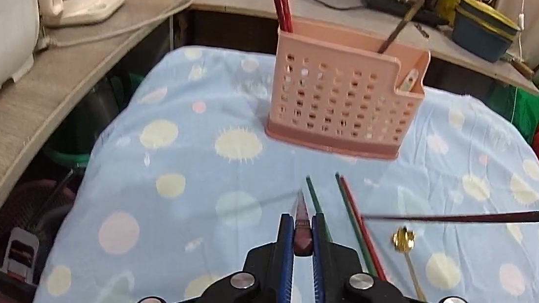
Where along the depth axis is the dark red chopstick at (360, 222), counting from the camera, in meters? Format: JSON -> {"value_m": 0.322}
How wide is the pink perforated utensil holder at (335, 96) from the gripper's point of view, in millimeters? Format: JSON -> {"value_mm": 180}
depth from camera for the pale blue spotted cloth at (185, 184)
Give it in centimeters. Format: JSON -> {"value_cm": 31.7}
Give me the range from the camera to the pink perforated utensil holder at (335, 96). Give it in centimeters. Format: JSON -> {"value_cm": 34.6}
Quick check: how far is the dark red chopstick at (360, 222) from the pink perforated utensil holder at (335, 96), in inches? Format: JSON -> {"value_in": 5.8}
